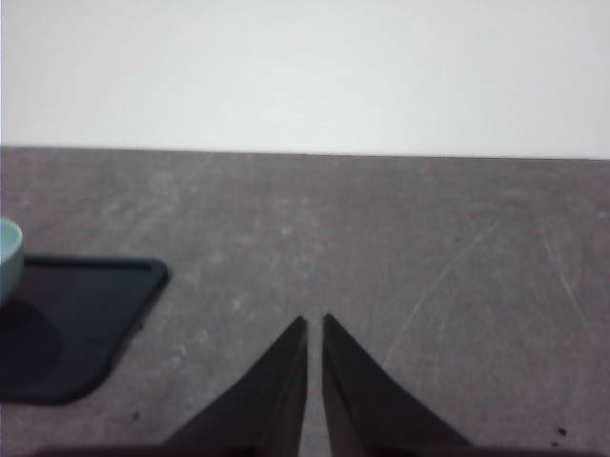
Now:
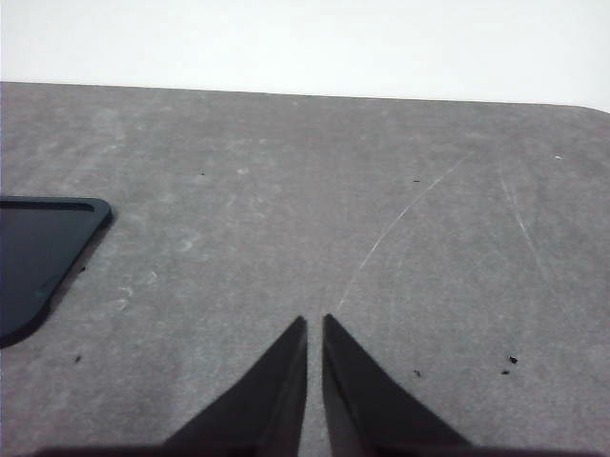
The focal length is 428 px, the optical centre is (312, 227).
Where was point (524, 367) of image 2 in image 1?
[575, 439]
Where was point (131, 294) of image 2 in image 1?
[184, 353]
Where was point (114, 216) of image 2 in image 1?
[169, 276]
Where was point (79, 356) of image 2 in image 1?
[137, 413]
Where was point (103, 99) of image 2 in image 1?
[160, 163]
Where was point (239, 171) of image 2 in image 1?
[284, 231]
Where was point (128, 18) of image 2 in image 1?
[184, 91]
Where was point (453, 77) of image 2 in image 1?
[490, 135]
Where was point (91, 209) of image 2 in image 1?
[149, 270]
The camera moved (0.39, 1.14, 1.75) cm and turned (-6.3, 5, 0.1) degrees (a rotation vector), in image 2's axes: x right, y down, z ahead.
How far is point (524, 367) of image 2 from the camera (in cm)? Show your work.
In image 1: (575, 439)
Lens distortion: small
Without the rotation = (575, 439) rotated by (6.3, -5, -0.1) degrees = (516, 375)
Shift in x = 516 - 524 = -8 px, too small to triangulate
Depth ≈ 26.7 cm
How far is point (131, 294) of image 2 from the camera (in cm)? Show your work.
In image 1: (184, 353)
Lens distortion: small
Without the rotation = (184, 353) rotated by (6.3, -5, -0.1) degrees = (146, 306)
Shift in x = 146 - 131 = 15 px
Pixels from centre = 146 - 312 = -166 px
Depth = (focal length · move right - pixels from centre · move ahead) / shift = (428 · 0.39 - (-166) · 1.75) / 15 = (166.92 - (-290.5)) / 15 = 457.42 / 15 = 30.5 cm
